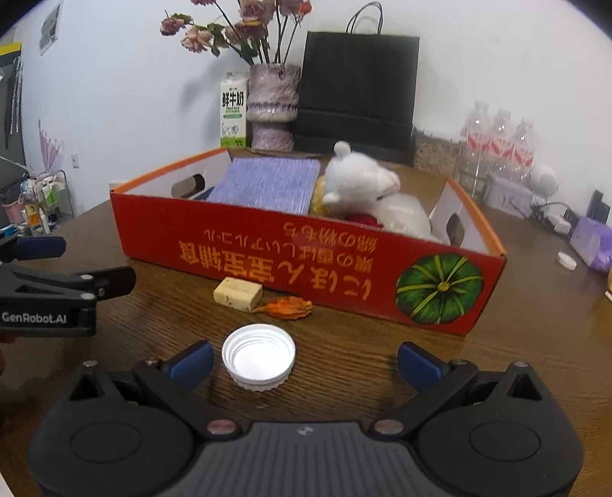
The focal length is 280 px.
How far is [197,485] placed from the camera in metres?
0.037

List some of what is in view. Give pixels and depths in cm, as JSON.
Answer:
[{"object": "purple cloth", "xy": [268, 184], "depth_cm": 27.3}, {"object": "yellow block", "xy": [238, 293], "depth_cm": 20.2}, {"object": "white plush toy", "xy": [363, 182], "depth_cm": 21.2}, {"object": "white bottle cap", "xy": [258, 356], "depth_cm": 15.4}, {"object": "dried orange flower", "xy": [287, 307], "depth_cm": 19.5}, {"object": "red cardboard box", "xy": [291, 260], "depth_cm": 19.4}]

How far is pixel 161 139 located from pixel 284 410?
3.441ft

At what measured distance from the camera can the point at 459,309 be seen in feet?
0.583

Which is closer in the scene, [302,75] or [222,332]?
[222,332]

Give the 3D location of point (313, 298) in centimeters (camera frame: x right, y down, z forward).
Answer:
(0.4, 1.7, 20.9)

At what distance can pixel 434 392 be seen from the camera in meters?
0.070

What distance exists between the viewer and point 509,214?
0.475 meters

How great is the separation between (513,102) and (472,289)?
0.640 metres

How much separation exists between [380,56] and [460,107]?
23.3 centimetres

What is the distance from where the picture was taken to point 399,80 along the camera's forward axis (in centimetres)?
45.7

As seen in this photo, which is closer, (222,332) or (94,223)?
(222,332)

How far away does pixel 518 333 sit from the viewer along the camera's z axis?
0.195m

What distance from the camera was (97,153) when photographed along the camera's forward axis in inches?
39.44

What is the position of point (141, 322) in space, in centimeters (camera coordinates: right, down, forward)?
(-12.5, 3.5, 18.6)

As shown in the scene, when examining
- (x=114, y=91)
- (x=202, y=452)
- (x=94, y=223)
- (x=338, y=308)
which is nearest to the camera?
(x=202, y=452)

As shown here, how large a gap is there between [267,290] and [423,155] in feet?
1.609

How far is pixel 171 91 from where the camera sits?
74.2 centimetres
